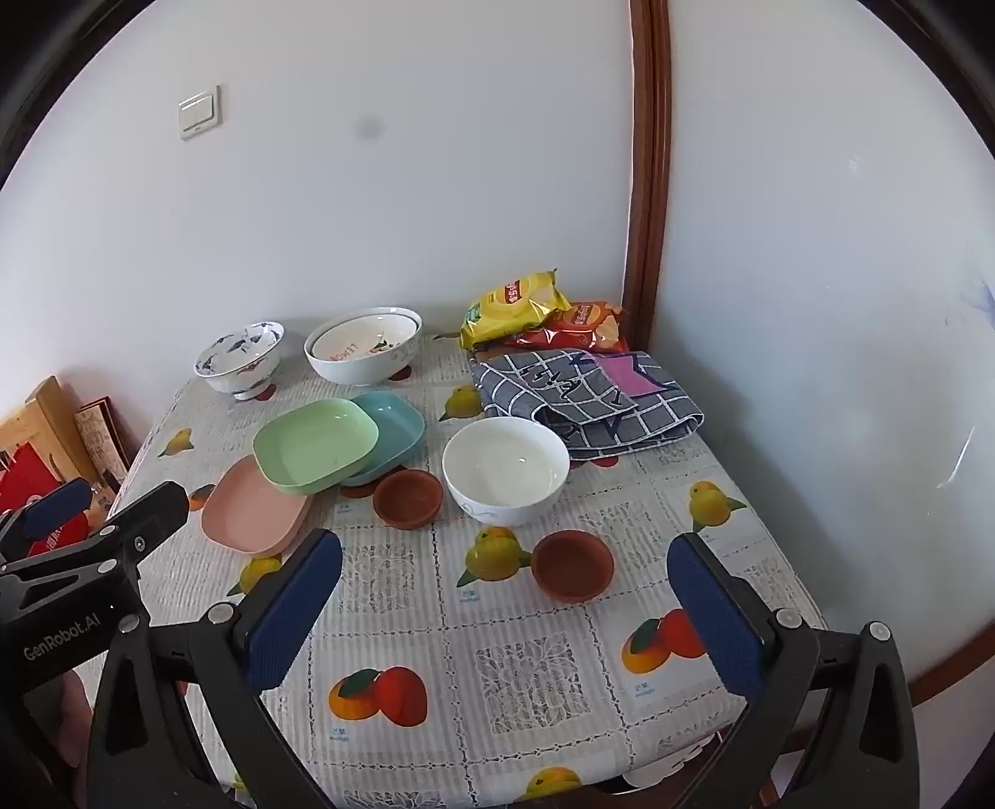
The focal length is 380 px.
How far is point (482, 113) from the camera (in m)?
0.493
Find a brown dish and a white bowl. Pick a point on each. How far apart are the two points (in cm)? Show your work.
Brown dish: at (409, 495), depth ≈ 38.7 cm
White bowl: at (505, 467), depth ≈ 40.8 cm
Offset in the image plane ≈ 10.4 cm
Depth offset = 40.8 - 38.7 = 2.1 cm
Total distance = sqrt(offset in the image plane^2 + depth offset^2) = sqrt(10.4^2 + 2.1^2) = 10.6 cm
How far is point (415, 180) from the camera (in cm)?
54.8
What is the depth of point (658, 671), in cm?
25.2
